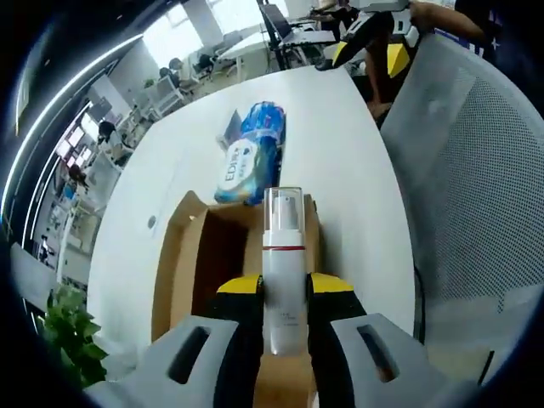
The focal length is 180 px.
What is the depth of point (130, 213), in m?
0.479
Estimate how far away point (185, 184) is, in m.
0.441
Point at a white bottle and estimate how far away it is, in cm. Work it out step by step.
Pixel: (284, 251)
Opposite edges: (262, 271), (306, 271)
Size in the image = 306 - 262 = 44 px
Real size ≈ 2.7 cm
Distance from the camera = focal length × real size / size in the image = 180 × 2.7 / 44 = 11.0 cm
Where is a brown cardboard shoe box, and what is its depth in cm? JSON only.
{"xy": [212, 246], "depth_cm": 24.4}
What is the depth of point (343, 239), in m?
0.259
